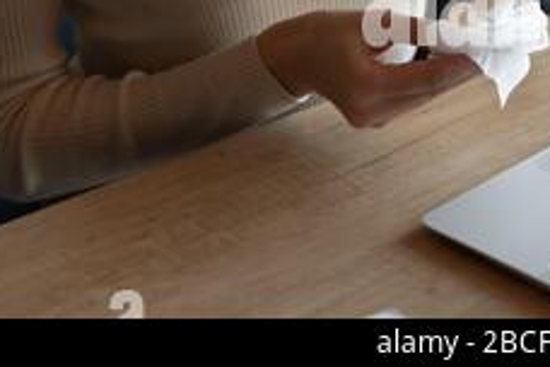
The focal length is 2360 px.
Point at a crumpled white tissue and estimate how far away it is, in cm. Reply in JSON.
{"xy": [495, 35], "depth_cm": 146.6}
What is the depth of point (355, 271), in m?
1.41
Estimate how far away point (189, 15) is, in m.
1.69
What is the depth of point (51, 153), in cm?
162.6
